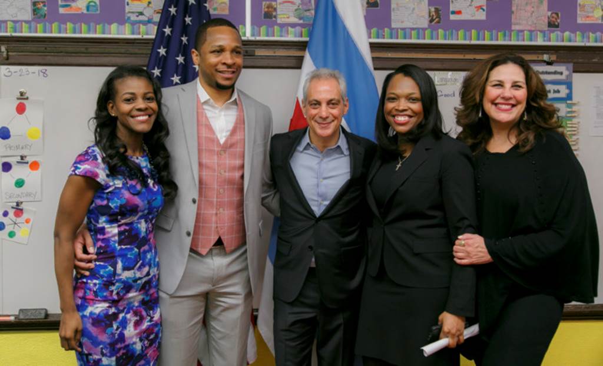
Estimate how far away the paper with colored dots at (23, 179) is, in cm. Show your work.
Opposite edges: (20, 156), (20, 202)
Real size ≈ 24.1 cm
Size in pixels = 202 - 156 = 46 px
Focal length ≈ 490 px
Depth = focal length * real size / size in pixels = 490 * 24.1 / 46 = 256.7 cm
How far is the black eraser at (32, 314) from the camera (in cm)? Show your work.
Opposite edges: (17, 314), (48, 314)
Real size ≈ 16.7 cm
Size in pixels = 48 - 17 = 31 px
Depth = focal length * real size / size in pixels = 490 * 16.7 / 31 = 264.0 cm
